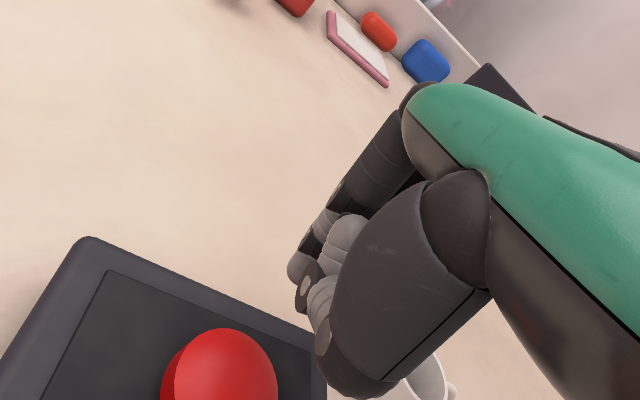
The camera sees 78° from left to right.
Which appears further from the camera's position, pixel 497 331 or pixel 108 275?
pixel 497 331

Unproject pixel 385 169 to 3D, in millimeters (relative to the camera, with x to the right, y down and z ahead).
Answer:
(28, -13, 167)

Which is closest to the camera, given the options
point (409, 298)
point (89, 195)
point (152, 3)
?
point (409, 298)

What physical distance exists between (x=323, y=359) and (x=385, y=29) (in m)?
1.329

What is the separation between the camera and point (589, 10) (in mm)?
1301

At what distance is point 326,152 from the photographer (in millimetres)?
610

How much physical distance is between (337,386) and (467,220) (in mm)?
68

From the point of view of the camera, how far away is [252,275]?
0.360 metres

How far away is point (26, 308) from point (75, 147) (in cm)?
13.8

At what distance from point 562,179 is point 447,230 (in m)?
0.026

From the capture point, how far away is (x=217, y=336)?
195 mm

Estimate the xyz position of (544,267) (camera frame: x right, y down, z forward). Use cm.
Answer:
(4.1, 1.2, 7.2)

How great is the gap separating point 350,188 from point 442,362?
39.1cm

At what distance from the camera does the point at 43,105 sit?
1.042 feet

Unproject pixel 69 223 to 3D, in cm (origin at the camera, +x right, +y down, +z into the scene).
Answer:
(-17.5, 1.6, 27.5)

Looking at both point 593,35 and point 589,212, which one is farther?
point 593,35

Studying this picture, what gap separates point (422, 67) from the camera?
1.379m

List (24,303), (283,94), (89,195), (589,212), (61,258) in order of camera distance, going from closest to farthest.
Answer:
(589,212) < (24,303) < (61,258) < (89,195) < (283,94)

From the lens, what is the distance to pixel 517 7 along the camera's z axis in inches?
64.09

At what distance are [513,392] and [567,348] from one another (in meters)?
0.595

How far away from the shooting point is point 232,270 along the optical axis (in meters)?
0.348

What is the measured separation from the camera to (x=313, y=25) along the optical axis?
3.211ft

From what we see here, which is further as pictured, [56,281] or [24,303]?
[24,303]
